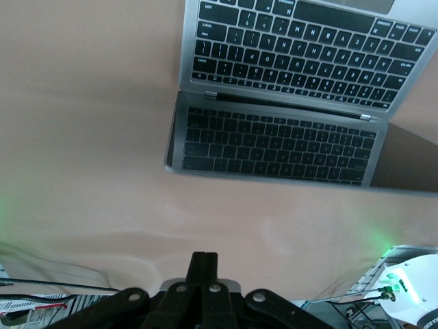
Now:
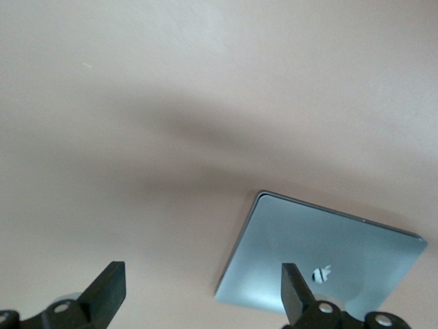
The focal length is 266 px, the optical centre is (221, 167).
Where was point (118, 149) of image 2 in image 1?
out of view
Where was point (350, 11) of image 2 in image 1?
out of view
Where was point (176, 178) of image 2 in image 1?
out of view
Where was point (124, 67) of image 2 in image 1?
out of view
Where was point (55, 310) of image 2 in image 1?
on the gripper
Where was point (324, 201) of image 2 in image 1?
out of view
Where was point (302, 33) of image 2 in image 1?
out of view
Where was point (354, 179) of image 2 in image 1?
out of view
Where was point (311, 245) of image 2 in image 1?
out of view
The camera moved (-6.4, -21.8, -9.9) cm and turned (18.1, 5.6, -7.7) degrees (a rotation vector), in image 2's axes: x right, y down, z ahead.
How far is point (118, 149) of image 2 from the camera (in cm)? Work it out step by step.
Match in image 1: out of view, so can't triangulate
Depth by eye ≈ 33.3 cm
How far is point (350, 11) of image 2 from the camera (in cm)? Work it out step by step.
Match in image 1: out of view, so can't triangulate
Depth by eye ≈ 30.1 cm
